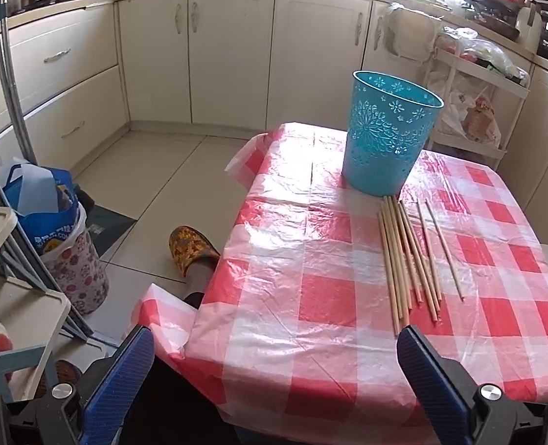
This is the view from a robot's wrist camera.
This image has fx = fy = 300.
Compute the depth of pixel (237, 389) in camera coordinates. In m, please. Around 0.221 m.
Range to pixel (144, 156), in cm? It's roughly 128.5 cm from the lens.
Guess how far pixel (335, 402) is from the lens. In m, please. It's roughly 0.211 m from the lens.
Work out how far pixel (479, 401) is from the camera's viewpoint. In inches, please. It's roughly 2.3 in from the lens.
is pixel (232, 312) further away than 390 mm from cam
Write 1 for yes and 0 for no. 0
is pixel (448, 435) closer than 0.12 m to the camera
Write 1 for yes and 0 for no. 1
